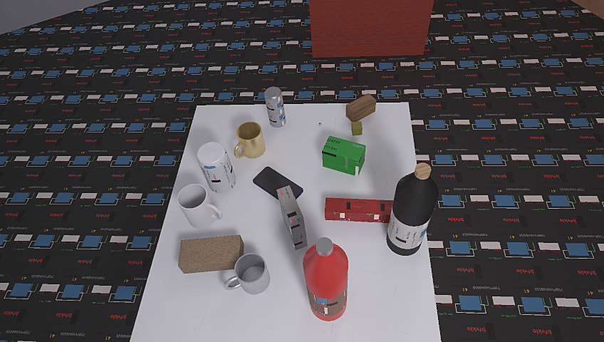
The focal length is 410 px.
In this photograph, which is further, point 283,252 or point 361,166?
point 361,166

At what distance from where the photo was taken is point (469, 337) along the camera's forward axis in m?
1.665

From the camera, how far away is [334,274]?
75.8 cm

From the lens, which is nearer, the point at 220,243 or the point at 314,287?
the point at 314,287

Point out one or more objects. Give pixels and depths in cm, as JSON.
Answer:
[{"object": "can", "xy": [275, 107], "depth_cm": 124.2}, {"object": "mug", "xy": [251, 145], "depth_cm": 120.5}, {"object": "block", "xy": [357, 128], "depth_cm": 125.4}, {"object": "bottle", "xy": [326, 279], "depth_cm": 75.9}]

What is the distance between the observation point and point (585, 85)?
2433 mm

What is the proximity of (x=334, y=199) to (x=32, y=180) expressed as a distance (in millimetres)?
2024

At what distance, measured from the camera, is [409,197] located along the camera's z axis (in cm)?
84.3

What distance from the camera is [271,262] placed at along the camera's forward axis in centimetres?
104.9

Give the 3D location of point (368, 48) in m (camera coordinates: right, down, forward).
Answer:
(0.435, -0.802, 2.677)

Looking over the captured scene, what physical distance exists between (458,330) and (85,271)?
1.714m

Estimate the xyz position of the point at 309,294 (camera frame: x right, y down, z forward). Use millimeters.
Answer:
(16, 262, 870)

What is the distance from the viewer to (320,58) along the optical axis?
2.762 metres

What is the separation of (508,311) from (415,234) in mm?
1072

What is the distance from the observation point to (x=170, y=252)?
108.7cm

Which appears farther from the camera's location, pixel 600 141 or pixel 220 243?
pixel 600 141

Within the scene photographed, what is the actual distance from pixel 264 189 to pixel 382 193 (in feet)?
1.091

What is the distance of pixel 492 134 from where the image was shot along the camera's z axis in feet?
7.448
